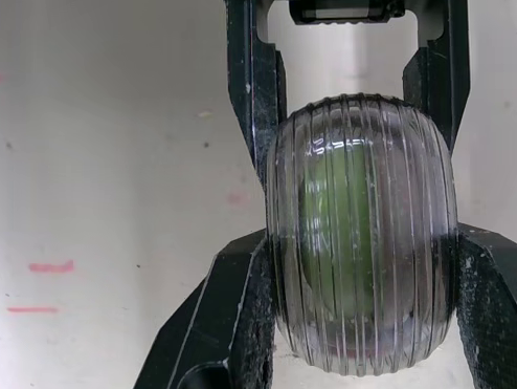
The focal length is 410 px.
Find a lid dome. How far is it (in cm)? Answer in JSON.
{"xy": [359, 268], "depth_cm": 8.4}
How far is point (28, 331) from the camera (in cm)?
18.9
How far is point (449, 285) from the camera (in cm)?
9.0
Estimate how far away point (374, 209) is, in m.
0.083
